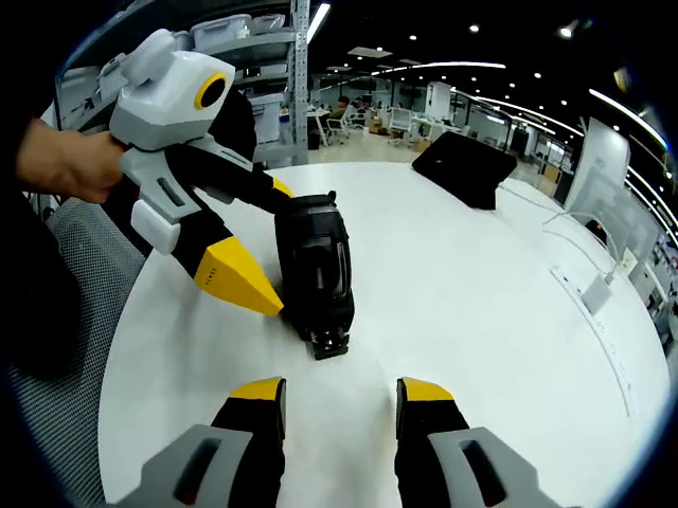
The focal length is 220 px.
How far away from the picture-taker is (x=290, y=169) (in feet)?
1.58

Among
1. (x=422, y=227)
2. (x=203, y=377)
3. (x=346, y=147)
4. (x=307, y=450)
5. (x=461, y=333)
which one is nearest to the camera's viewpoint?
(x=307, y=450)

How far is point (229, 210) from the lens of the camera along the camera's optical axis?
1.089ft

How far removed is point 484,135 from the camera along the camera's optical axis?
3703mm

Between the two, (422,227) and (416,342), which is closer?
(416,342)

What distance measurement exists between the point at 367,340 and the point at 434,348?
0.183 ft

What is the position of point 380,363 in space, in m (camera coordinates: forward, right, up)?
(0.153, 0.029, -0.069)

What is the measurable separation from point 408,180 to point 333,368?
41.6 centimetres

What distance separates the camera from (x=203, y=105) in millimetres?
94

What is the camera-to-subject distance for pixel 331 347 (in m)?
0.15

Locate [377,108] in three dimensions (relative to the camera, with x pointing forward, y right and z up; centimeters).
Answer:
(437.2, 88.5, 391.3)

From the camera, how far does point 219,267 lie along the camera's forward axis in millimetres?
95

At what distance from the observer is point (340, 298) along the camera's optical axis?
0.15 meters

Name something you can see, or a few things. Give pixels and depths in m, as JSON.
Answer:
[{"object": "tape measure", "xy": [316, 270], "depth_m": 0.130}]

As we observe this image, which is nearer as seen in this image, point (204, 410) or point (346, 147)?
point (204, 410)

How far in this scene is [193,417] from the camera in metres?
0.11

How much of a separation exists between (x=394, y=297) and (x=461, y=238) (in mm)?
159

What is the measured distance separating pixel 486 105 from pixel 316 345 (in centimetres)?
606.9
